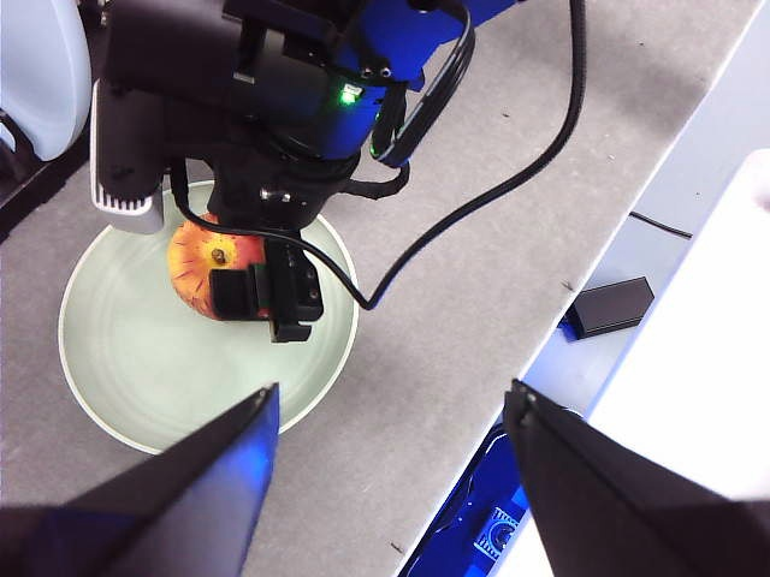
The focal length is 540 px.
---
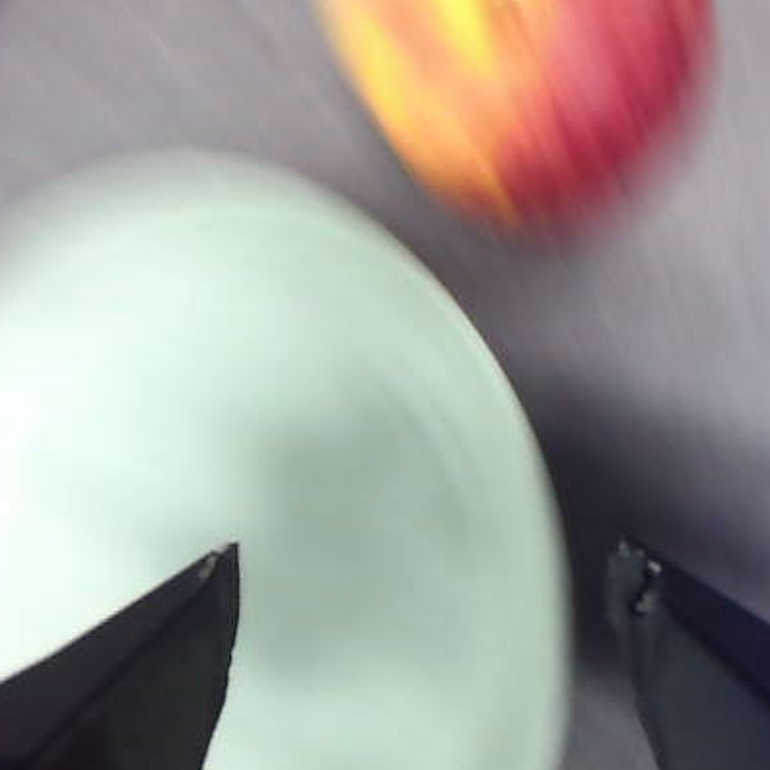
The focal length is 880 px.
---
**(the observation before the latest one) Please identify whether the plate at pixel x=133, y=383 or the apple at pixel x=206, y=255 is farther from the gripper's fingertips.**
The plate.

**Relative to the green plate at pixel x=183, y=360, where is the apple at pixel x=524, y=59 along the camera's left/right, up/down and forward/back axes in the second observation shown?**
3.7 in right / 2.3 in up / 3.6 in back.

